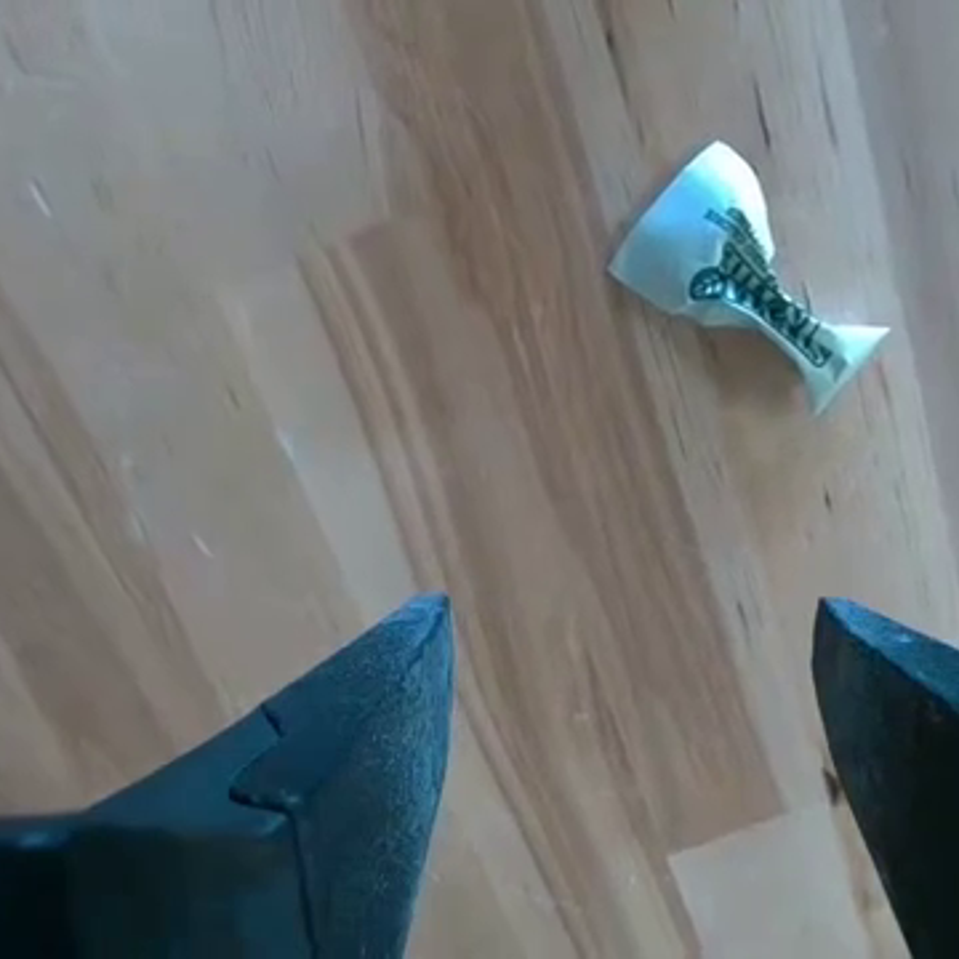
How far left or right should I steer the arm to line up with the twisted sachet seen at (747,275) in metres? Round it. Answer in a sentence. Seen from the wrist camera, the twisted sachet seen at (747,275) is offset from the fingertips by 0.03 meters to the right.
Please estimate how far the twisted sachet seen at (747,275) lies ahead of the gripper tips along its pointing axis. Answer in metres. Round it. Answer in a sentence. The twisted sachet seen at (747,275) lies ahead of the gripper tips, along the gripper axis, by 0.08 meters.
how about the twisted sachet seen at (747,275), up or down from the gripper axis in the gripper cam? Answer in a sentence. Aiming the end effector at the twisted sachet seen at (747,275) requires, in the camera image, a move up.
